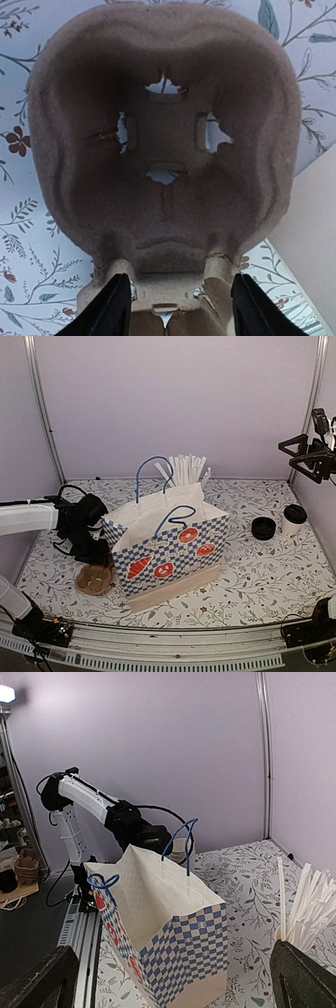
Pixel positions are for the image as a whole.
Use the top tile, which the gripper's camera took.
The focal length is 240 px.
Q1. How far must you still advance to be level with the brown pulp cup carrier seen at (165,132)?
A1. 5.3cm

